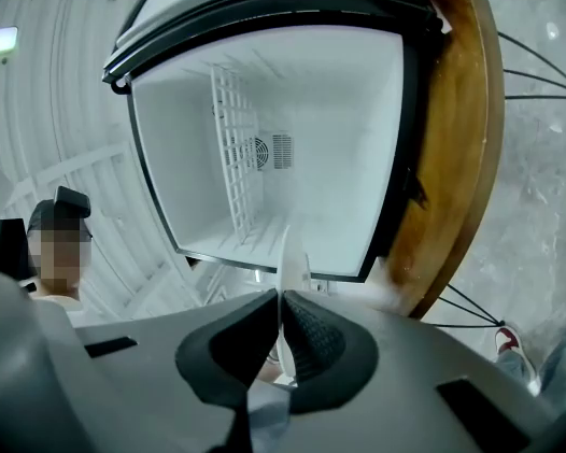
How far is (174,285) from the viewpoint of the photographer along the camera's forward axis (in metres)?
2.953

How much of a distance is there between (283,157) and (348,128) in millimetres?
163

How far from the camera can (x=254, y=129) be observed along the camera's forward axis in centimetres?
33.6

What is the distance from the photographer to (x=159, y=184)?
325 mm

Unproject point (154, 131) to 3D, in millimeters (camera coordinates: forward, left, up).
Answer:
(272, 290, 209)

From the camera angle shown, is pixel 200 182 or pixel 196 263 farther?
pixel 196 263

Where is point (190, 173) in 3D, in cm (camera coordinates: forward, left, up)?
(38.8, 24.8, 13.9)

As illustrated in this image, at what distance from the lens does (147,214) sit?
78.68 inches

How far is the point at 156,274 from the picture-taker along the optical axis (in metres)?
2.388

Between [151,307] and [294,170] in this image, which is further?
[151,307]

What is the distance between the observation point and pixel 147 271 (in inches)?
90.33

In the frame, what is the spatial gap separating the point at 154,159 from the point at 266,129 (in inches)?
10.73

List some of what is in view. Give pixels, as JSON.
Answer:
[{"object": "plate", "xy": [291, 253]}]

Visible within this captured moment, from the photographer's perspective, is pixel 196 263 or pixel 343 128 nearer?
pixel 343 128

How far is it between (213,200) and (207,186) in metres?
0.048

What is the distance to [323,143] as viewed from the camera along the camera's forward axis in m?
0.337

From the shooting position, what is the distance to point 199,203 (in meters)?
0.434

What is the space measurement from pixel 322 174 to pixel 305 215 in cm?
11.8
